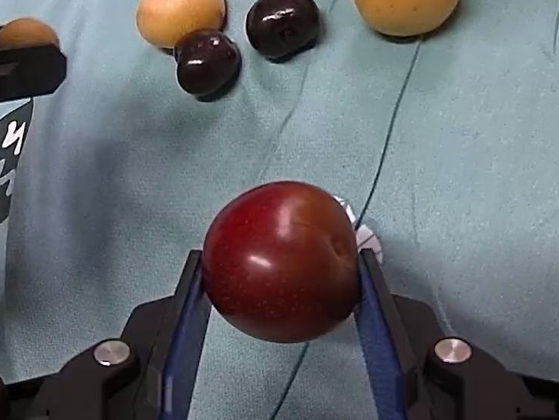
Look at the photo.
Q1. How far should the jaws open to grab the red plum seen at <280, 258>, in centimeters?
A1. It's about 3.6 centimeters across.

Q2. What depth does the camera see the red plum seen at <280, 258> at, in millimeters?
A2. 98 millimeters, roughly.

